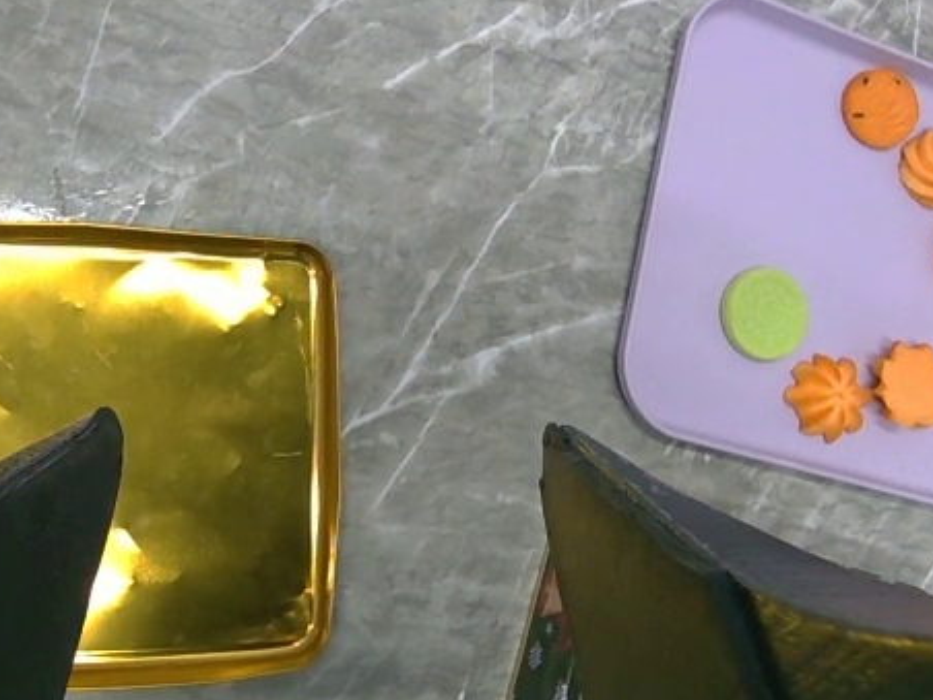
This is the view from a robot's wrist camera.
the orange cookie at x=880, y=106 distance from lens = 40.9 cm
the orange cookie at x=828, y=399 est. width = 3.4 cm
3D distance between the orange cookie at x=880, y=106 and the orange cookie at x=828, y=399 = 15.6 cm
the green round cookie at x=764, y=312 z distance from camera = 38.4 cm
